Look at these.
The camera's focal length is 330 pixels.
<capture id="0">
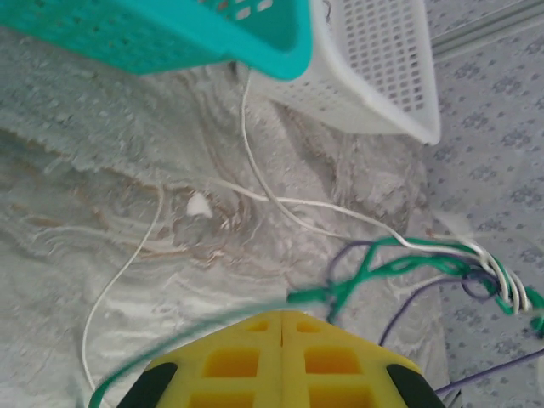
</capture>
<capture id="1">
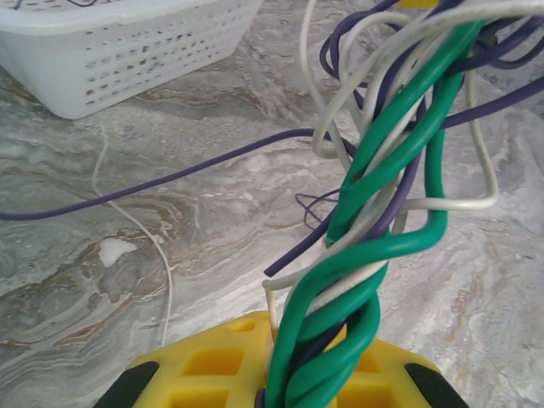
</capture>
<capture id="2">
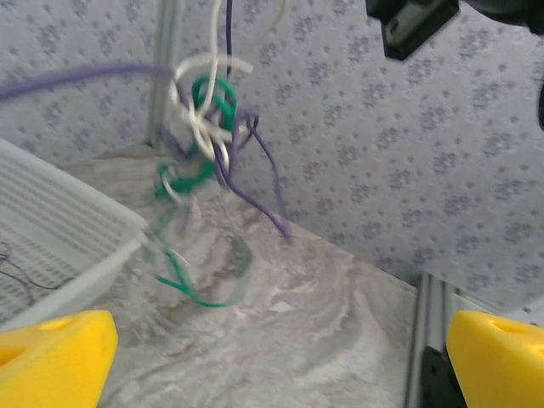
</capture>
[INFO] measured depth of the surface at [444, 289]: 67.8 cm
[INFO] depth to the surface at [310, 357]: 45.4 cm
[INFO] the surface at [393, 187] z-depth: 67.7 cm
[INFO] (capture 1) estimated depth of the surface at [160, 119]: 28.5 cm
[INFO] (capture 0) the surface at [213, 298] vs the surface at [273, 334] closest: The surface at [273, 334]
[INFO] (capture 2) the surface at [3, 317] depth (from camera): 37.2 cm
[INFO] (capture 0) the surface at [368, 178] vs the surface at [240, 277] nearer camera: The surface at [240, 277]
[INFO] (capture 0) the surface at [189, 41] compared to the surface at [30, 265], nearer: The surface at [189, 41]
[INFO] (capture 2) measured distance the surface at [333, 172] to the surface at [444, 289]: 33.1 cm
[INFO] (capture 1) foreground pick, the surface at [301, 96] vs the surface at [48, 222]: The surface at [48, 222]
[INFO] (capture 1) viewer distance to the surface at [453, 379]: 23.0 cm
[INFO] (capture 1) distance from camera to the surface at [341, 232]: 6.2 cm
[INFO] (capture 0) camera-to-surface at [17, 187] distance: 15.4 cm
